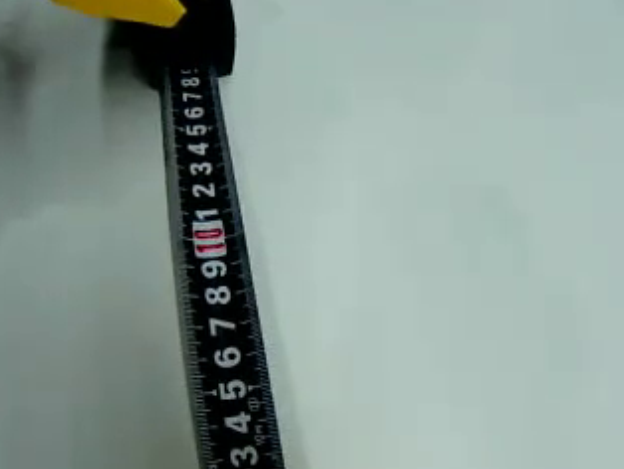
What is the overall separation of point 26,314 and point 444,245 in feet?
0.539

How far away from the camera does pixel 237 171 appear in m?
0.164

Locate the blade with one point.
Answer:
(211, 311)

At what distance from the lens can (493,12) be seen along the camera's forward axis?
23.5cm

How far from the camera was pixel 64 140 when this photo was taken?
6.69 inches

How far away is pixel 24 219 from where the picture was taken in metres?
0.152

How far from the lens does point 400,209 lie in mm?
161

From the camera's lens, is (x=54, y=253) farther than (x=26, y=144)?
No

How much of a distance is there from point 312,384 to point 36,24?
283mm

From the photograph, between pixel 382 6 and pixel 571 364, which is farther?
pixel 382 6

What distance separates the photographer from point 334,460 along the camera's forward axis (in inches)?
4.76

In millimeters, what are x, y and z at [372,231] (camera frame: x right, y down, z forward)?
(23, -1, 156)

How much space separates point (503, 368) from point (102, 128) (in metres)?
0.196

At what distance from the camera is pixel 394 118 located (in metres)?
0.182

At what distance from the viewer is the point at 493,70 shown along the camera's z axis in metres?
0.206

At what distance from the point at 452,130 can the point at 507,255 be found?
62 mm

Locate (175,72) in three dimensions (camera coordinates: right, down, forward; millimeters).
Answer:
(-55, -71, 164)

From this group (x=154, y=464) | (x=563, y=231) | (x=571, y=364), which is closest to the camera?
(x=154, y=464)
